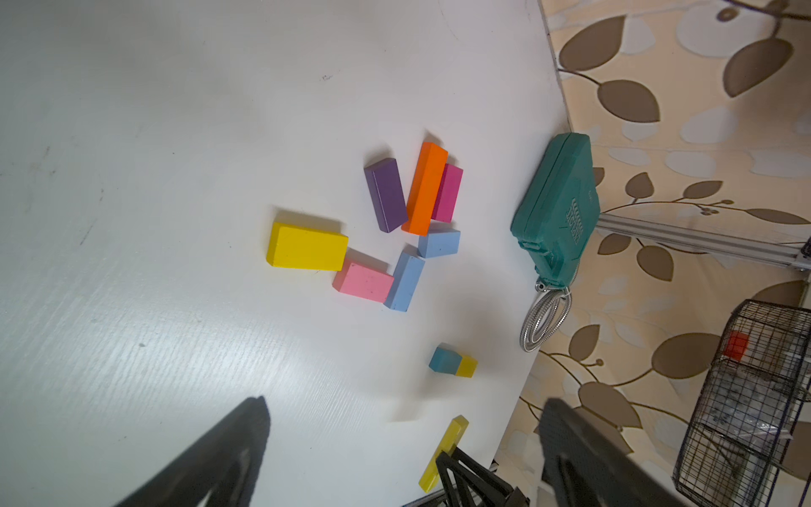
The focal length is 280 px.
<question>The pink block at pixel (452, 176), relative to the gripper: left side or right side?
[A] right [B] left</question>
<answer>[A] right</answer>
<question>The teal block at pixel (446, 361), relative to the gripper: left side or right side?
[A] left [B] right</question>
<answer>[B] right</answer>
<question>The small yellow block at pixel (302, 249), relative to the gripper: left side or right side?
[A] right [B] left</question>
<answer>[B] left</answer>
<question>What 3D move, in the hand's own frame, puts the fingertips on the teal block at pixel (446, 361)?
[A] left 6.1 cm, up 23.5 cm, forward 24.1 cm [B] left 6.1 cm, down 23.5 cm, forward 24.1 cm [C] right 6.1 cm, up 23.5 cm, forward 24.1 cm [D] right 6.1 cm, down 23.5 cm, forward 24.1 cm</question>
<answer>[D] right 6.1 cm, down 23.5 cm, forward 24.1 cm</answer>
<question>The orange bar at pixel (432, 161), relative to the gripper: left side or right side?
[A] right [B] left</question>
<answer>[A] right</answer>
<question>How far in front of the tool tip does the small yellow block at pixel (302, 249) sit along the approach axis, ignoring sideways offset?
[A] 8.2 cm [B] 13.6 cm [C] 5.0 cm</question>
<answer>[B] 13.6 cm</answer>
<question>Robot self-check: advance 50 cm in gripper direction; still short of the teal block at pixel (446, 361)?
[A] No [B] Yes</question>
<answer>[A] No</answer>
